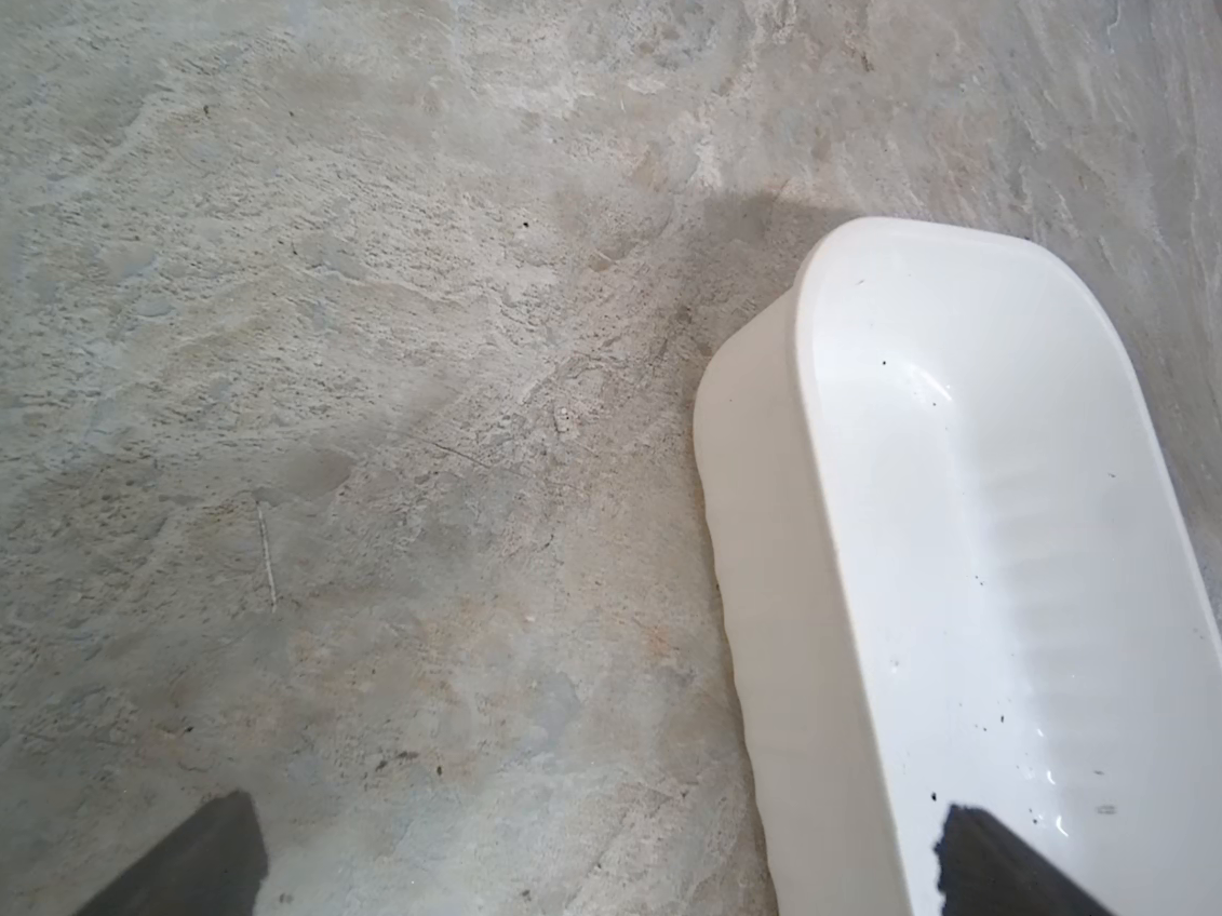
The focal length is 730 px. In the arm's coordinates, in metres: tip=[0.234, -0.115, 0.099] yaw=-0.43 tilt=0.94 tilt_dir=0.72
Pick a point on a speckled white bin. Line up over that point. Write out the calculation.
Speckled white bin: pixel (976, 643)
Spot straight below the gripper: (424, 738)
Offset right in the picture ≈ 0.211 m
Offset up in the picture ≈ 0.023 m
Picture right, in the arm's axes = (cos(yaw), sin(yaw)) = (cos(-0.43), sin(-0.43)) = (0.909, -0.417)
Picture up, in the arm's axes = (-sin(yaw), cos(yaw)) = (0.417, 0.909)
Move = offset right * picture right + offset up * picture up = 0.211 * (0.909, -0.417) + 0.023 * (0.417, 0.909) = (0.201, -0.067) m
Goal = tip + move = (0.234, -0.115) + (0.201, -0.067) = (0.435, -0.182) m
Distance to move = sqrt(0.201^2 + (-0.067)^2) = 0.212 m
Lined up before the move (within 0.02 m)? 0.212 >= 0.02, so no
